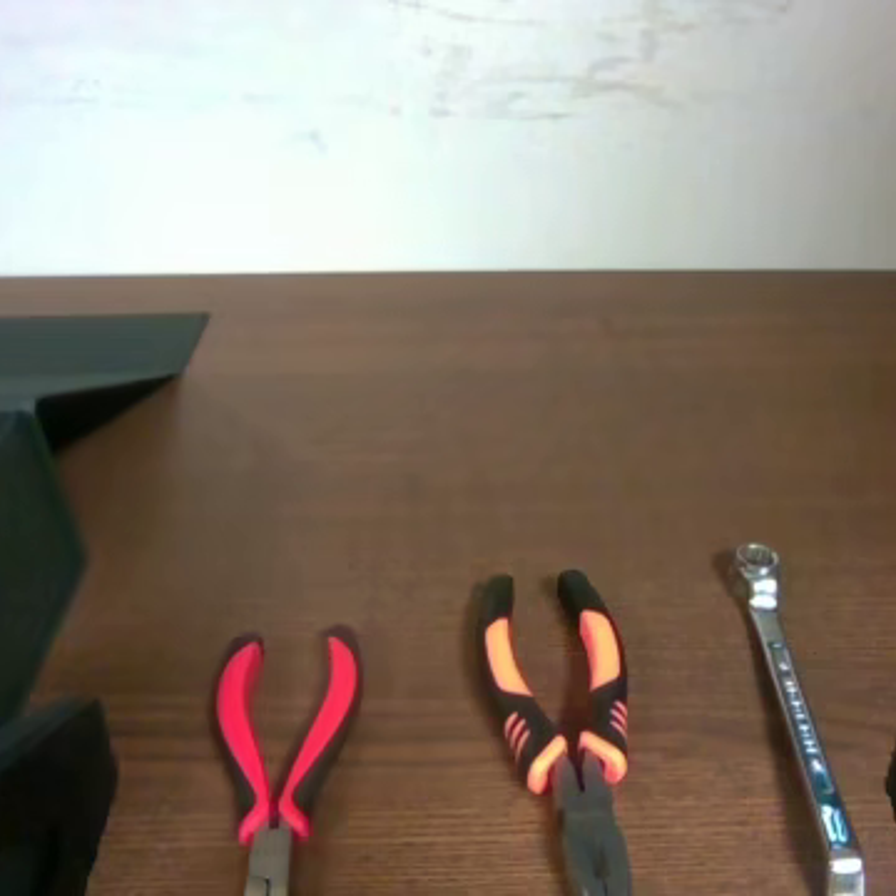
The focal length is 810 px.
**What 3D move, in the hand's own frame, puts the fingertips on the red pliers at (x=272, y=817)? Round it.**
3in left, 5in down and 4in forward

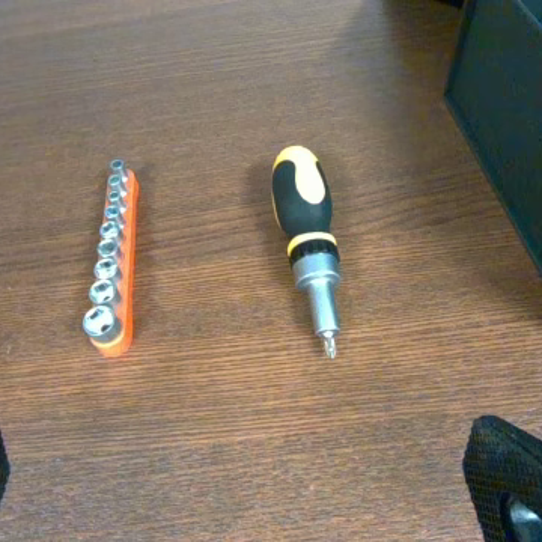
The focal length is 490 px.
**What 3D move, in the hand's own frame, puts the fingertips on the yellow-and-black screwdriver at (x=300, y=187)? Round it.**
1in right, 0in up and 7in forward

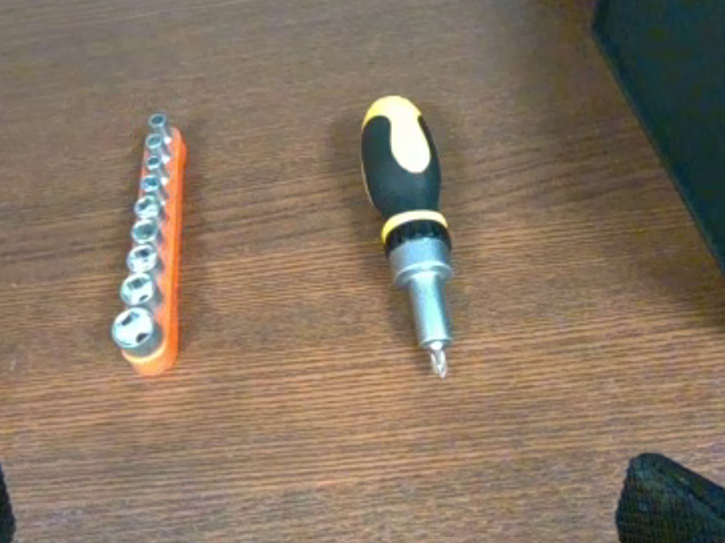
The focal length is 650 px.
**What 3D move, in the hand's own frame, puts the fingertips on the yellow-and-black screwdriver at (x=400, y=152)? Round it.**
1in right, 0in up and 7in forward

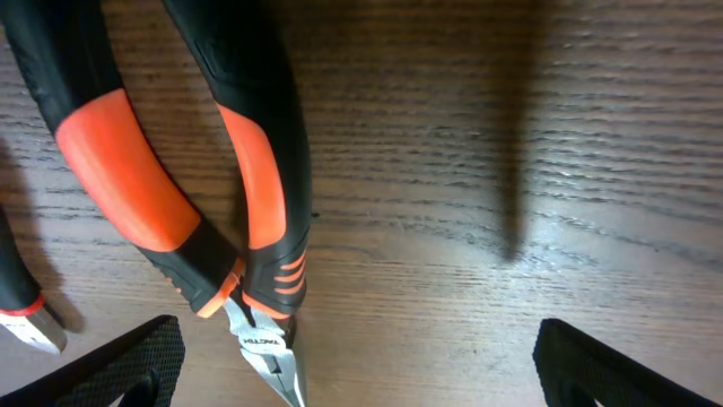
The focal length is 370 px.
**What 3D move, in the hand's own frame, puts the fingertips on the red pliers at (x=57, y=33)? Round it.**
2in left, 3in up and 0in forward

